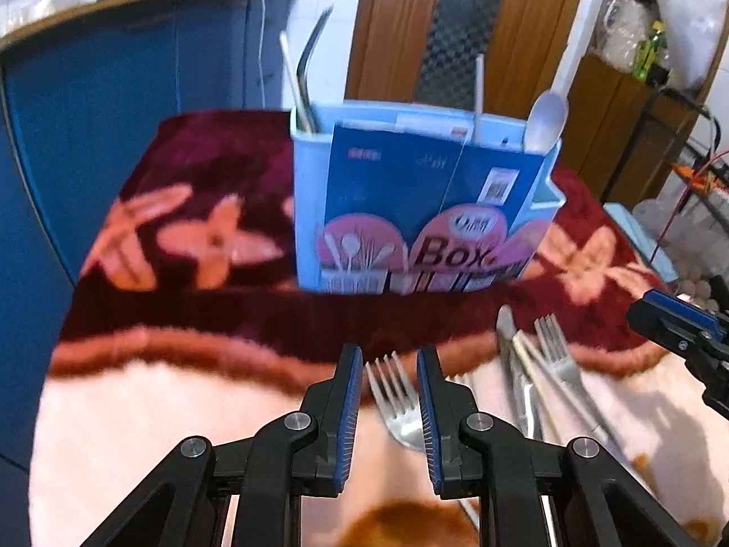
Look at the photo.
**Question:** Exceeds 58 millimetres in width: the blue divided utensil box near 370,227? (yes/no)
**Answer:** Yes

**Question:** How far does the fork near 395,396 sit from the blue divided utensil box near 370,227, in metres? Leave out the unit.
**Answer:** 0.095

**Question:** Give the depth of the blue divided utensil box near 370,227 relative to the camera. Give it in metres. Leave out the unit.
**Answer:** 0.191

